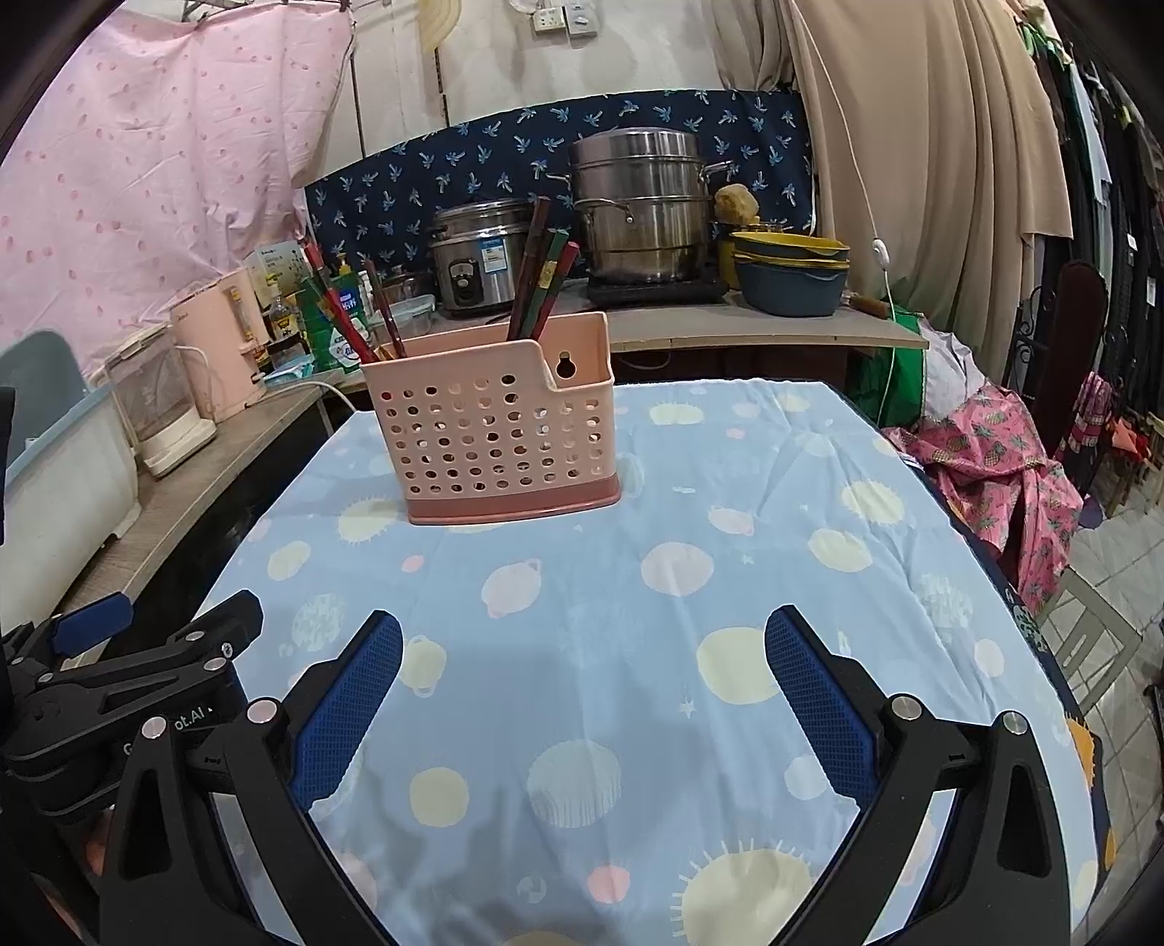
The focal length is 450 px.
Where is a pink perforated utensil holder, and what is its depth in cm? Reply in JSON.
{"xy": [495, 428], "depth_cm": 32.4}
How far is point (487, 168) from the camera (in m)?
0.954
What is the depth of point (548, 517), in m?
0.359
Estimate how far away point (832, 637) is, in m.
0.232
